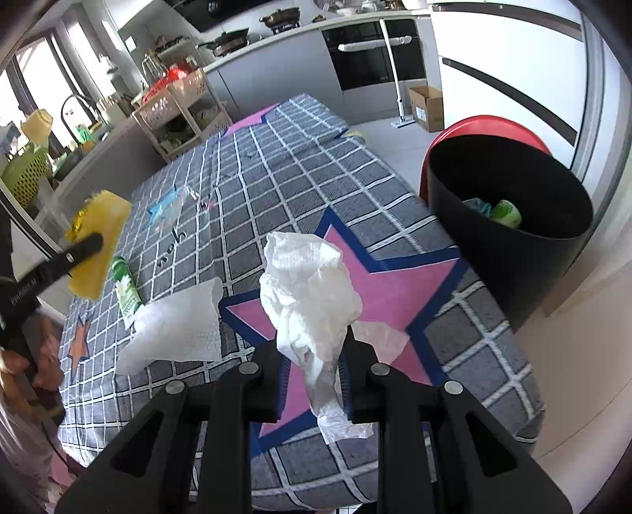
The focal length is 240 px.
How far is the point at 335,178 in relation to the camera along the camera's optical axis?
28.3 centimetres

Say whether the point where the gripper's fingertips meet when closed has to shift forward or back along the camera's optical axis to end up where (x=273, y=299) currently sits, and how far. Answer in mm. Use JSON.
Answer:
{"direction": "back", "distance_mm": 21}

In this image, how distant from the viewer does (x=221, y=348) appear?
0.192 m

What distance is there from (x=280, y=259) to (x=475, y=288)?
14.7 centimetres

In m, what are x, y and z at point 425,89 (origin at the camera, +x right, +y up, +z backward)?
(0.721, 1.089, -1.142)

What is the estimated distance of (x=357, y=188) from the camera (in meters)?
0.261

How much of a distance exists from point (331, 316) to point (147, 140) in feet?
4.387

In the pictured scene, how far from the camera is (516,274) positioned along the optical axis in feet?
0.523

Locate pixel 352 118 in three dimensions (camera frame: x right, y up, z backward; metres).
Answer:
(0.271, 0.963, -1.430)

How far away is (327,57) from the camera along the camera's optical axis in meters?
1.080

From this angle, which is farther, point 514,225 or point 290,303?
point 514,225

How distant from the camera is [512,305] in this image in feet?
0.620

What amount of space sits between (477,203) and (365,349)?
0.305m

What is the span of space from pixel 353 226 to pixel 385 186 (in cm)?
6.6

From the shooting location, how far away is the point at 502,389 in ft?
0.352

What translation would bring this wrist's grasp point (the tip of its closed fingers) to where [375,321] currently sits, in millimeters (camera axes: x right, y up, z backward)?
(45, -7, -39)

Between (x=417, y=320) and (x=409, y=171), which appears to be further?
(x=409, y=171)

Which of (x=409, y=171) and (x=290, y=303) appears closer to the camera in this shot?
(x=290, y=303)

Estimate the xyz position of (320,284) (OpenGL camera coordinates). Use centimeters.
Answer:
(0.3, -1.0, -10.5)

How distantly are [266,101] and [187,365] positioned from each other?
5.218 ft

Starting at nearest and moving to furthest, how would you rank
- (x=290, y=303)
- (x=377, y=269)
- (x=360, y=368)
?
1. (x=360, y=368)
2. (x=290, y=303)
3. (x=377, y=269)

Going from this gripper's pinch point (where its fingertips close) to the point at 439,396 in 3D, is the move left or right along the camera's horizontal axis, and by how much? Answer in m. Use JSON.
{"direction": "right", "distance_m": 0.040}

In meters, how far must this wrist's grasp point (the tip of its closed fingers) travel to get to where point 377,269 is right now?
0.089

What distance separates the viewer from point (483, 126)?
0.289m

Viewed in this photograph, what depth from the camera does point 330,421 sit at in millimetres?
103

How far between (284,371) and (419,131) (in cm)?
158.5

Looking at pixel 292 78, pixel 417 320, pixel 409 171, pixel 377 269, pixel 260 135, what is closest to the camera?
pixel 417 320
